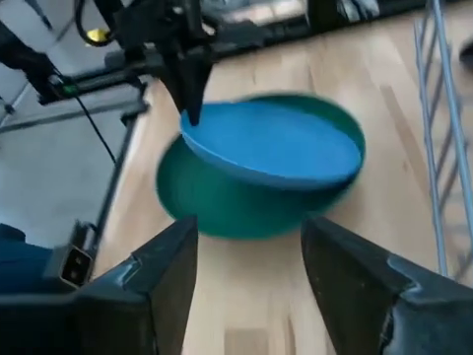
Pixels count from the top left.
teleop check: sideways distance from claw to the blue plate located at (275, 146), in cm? Roughly 5.6 centimetres right for the blue plate located at (275, 146).
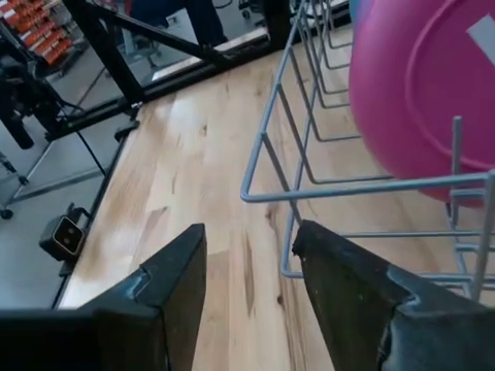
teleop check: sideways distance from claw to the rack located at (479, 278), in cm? Roughly 11.6 centimetres right for the rack located at (479, 278).
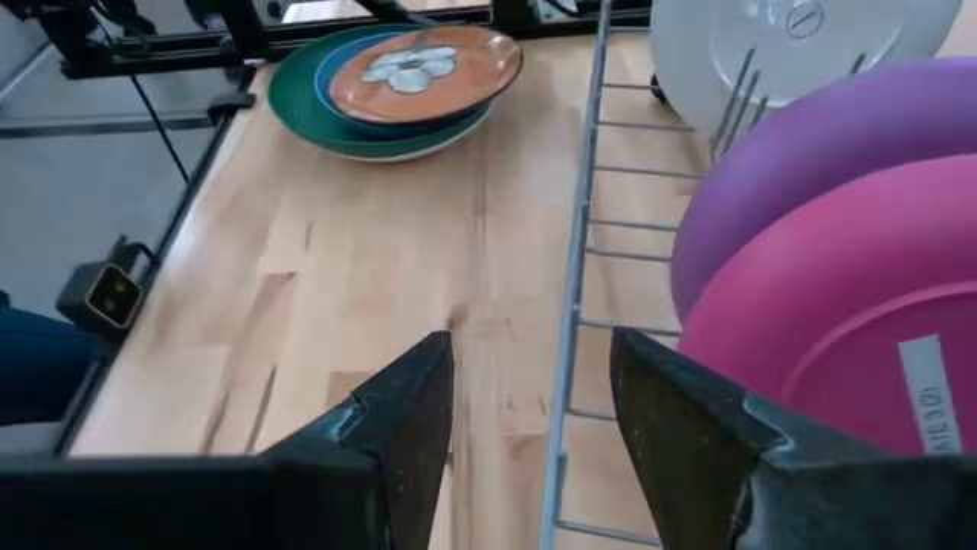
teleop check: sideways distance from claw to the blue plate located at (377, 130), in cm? Roughly 12.4 centimetres left for the blue plate located at (377, 130).
